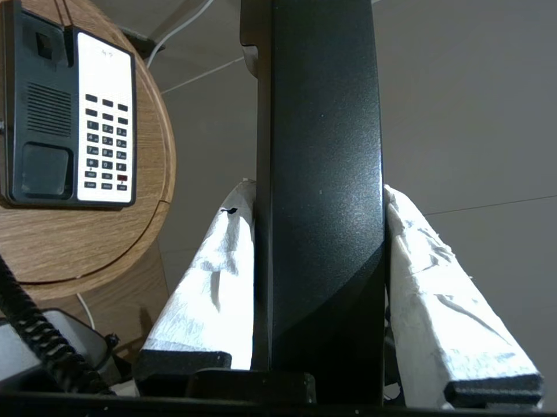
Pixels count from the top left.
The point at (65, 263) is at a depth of 17.9 inches.
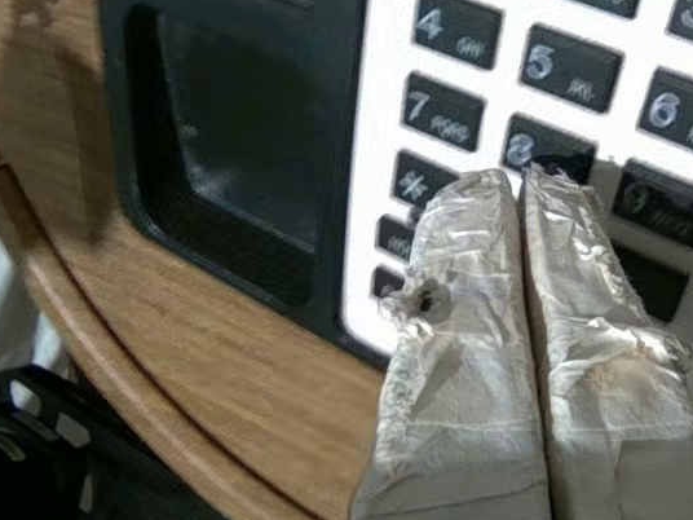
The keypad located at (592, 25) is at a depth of 4.6 inches.
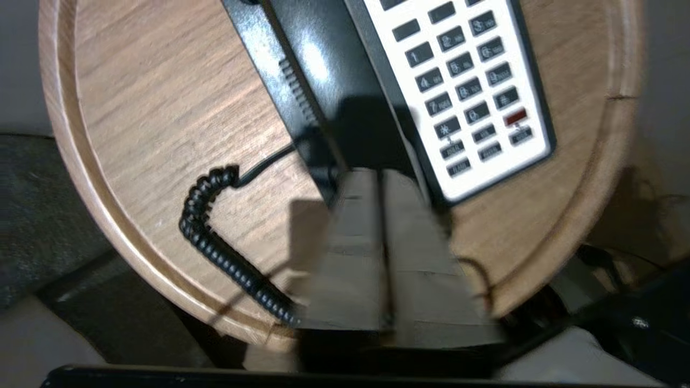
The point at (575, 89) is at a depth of 9.7 inches.
